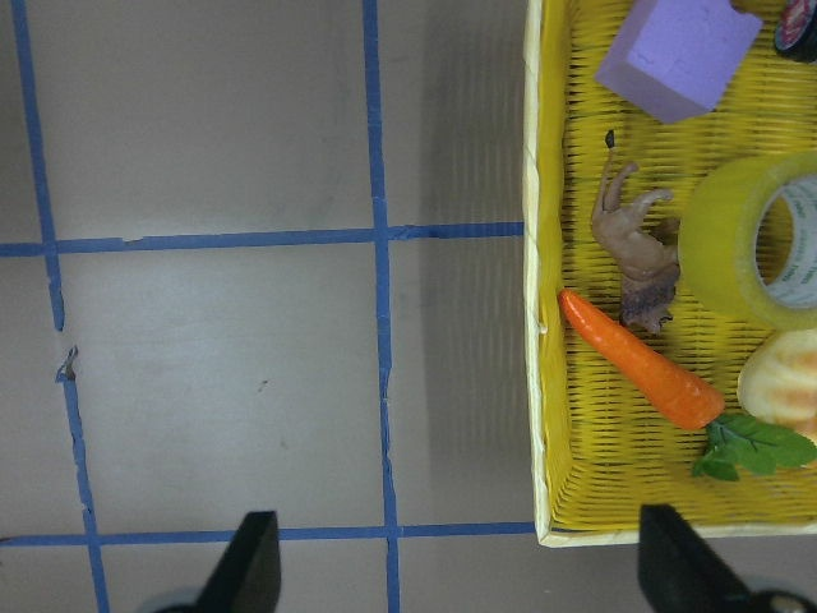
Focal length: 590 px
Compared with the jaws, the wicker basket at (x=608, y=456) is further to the right in the image.
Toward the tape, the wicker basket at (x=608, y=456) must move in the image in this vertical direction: up.
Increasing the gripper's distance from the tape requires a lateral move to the left.
